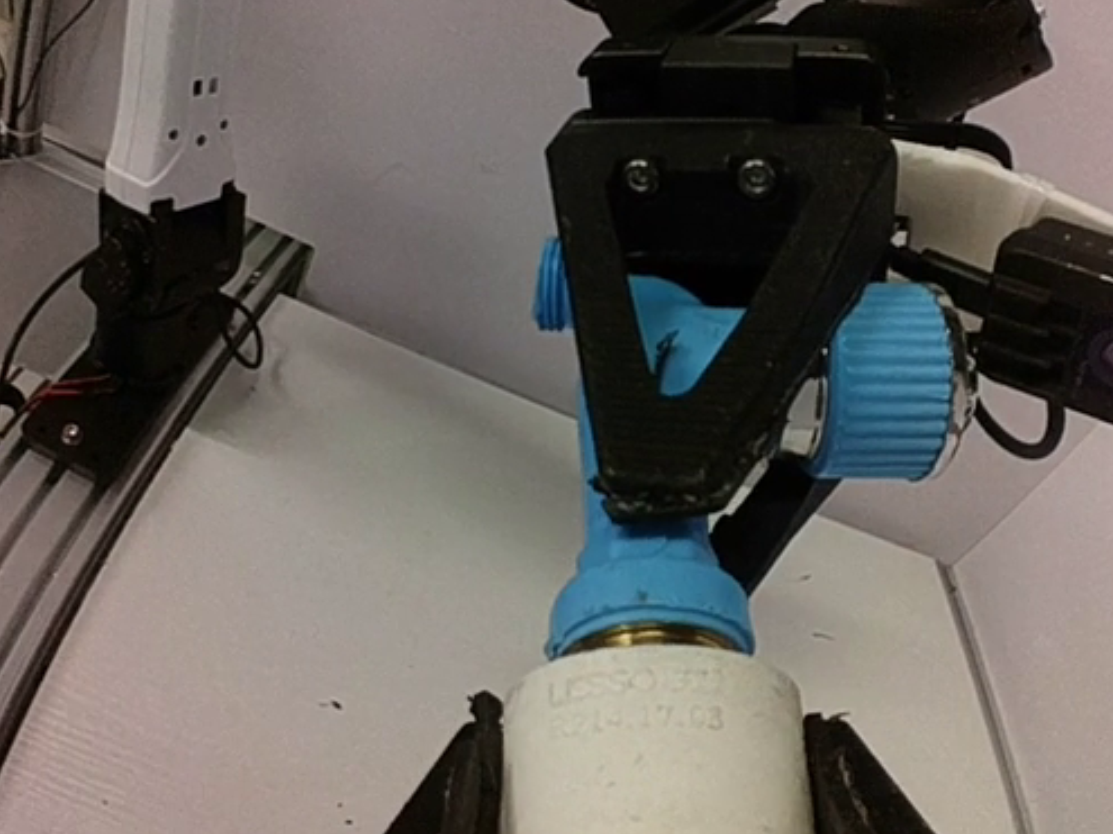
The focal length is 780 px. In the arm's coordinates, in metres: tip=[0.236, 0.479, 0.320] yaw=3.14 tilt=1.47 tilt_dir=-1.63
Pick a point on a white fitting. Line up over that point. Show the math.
White fitting: pixel (657, 783)
Spot straight below the gripper: (671, 757)
Error right in the picture ≈ -0.013 m
Error up in the picture ≈ -0.015 m
Picture right, in the arm's axes = (cos(yaw), sin(yaw)) = (cos(3.14), sin(3.14)) = (-1.000, 0.002)
Picture up, in the arm's axes = (-sin(yaw), cos(yaw)) = (-0.002, -1.000)
Move = error right × picture right + error up × picture up = -0.013 × (-1.000, 0.002) + (-0.015) × (-0.002, -1.000) = (0.013, 0.015) m
New position = tip + move = (0.236, 0.479) + (0.013, 0.015) = (0.249, 0.494) m
Distance to move = √(0.013² + 0.015²) = 0.01985 m
Lined up before moving (within 0.02 m)? 0.01985 < 0.02, so yes
